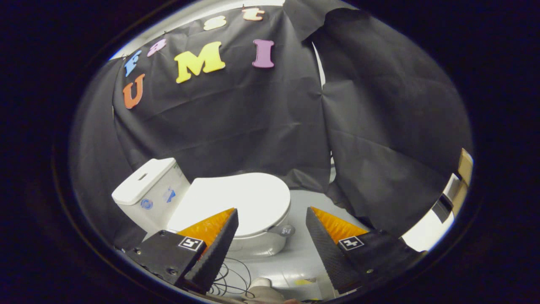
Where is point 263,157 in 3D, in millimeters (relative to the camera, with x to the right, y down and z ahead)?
(-91, 30, 1184)

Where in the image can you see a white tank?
[149, 192]

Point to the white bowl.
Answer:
(257, 247)

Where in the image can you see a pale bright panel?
[430,230]

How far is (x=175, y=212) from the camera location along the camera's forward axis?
1.238 feet

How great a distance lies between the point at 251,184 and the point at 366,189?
620 mm

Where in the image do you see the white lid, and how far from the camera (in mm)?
(238, 198), 443 mm

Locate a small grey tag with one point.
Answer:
(284, 230)

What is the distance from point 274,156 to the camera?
1183 mm

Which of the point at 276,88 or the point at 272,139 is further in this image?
the point at 272,139

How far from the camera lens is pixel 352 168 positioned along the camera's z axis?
732 mm

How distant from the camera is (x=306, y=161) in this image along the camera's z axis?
3.824ft

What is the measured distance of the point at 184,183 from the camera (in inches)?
22.11

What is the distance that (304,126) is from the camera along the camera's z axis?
3.352 feet

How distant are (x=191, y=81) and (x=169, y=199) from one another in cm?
95.4

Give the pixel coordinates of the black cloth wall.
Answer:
[236,122]

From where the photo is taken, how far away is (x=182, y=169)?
1094 millimetres

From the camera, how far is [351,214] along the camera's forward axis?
74.7 cm

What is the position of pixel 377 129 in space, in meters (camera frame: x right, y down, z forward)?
(0.497, -0.137, 0.500)

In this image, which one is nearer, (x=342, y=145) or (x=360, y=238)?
(x=360, y=238)

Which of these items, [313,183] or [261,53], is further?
[313,183]

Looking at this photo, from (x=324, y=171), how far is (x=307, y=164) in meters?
0.172

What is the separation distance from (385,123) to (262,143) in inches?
35.89
